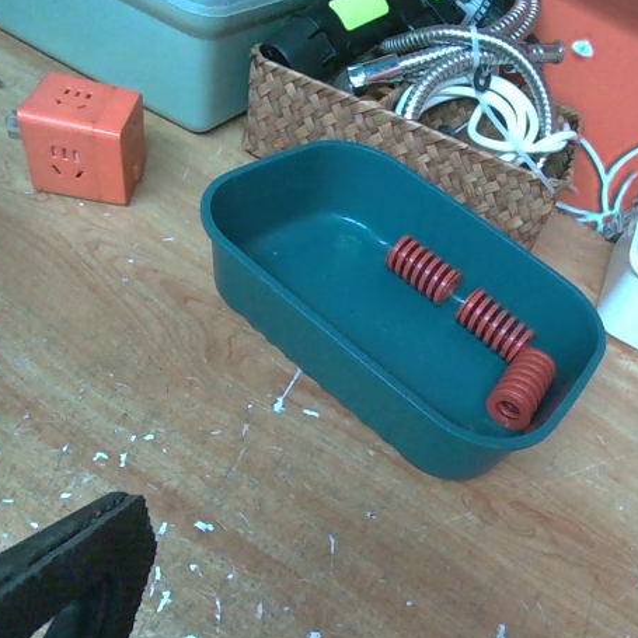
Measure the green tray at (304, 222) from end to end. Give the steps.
Actual size ≈ 24.2 cm
Endpoints: (247, 165), (554, 427)
Size in pixels = sqrt((554 - 247)^2 + (427 - 165)^2) = 404 px
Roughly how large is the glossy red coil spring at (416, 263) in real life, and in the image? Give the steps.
Actual size ≈ 5.4 cm
Endpoints: (394, 247), (453, 292)
Size in pixels = sqrt((453 - 394)^2 + (292 - 247)^2) = 74 px
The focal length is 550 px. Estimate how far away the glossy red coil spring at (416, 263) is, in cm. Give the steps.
Depth = focal length * actual size / size in pixels = 550 * 5.4 / 74 = 40.1 cm
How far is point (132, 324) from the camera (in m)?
0.32
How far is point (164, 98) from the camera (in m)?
0.44
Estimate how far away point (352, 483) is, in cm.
29.6
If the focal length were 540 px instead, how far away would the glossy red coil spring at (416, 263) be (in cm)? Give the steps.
Depth = focal length * actual size / size in pixels = 540 * 5.4 / 74 = 39.4 cm
